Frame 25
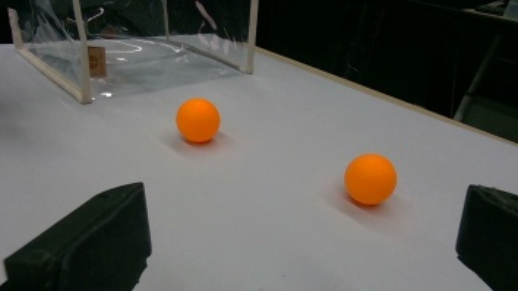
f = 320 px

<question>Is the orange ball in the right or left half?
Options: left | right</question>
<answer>right</answer>
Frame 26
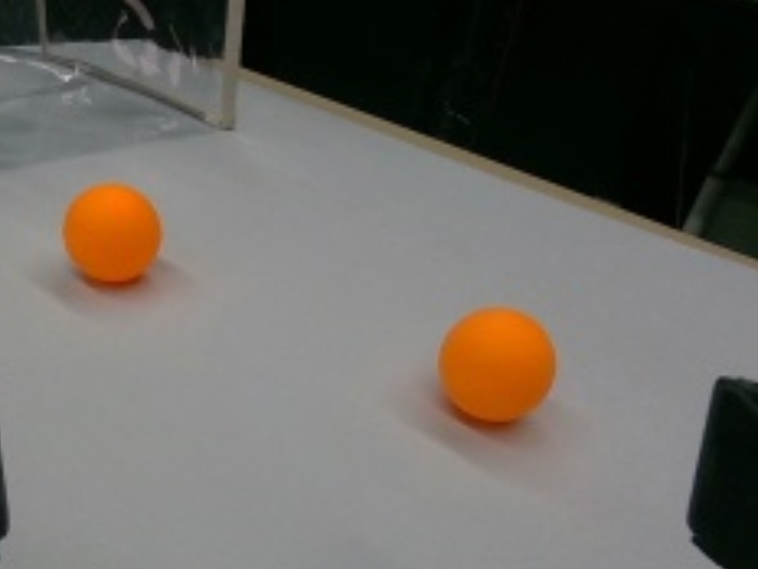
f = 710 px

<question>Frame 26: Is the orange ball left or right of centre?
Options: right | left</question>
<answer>right</answer>
